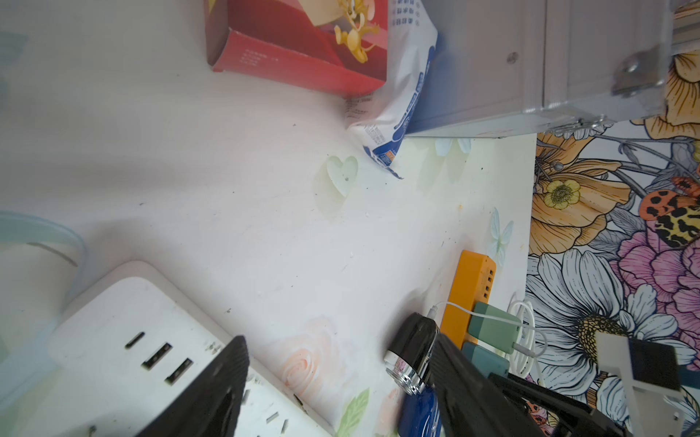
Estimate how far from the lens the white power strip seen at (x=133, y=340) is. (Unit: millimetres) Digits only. 112
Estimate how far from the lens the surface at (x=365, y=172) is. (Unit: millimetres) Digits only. 225
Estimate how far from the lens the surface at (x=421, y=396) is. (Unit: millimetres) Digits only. 281
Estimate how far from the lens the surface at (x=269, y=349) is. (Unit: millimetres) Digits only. 181
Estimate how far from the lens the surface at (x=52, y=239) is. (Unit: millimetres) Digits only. 111
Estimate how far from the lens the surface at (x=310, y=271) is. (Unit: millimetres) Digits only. 197
